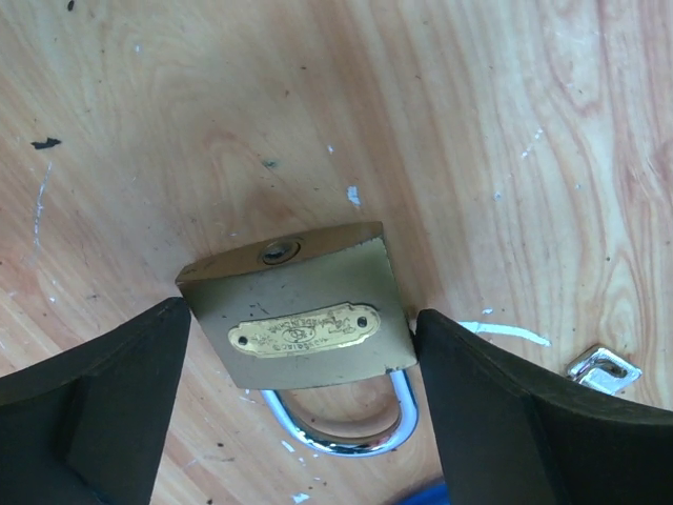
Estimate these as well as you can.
- Depth reading at point column 143, row 386? I need it in millimetres. Number only.
= 104
- Judging by depth only, is point column 76, row 236 nearer to the viewer than point column 22, row 459? (yes/no)
= No
- I'd like the distance from the camera to point column 533, row 266. I need it in millimetres. Number only.
= 143
- i need the depth for point column 636, row 288
I need it in millimetres. Number only.
= 146
- depth of point column 360, row 243
I need it in millimetres. Number only.
= 125
- camera to point column 420, row 91 distance pls
I need it in millimetres. Number only.
= 117
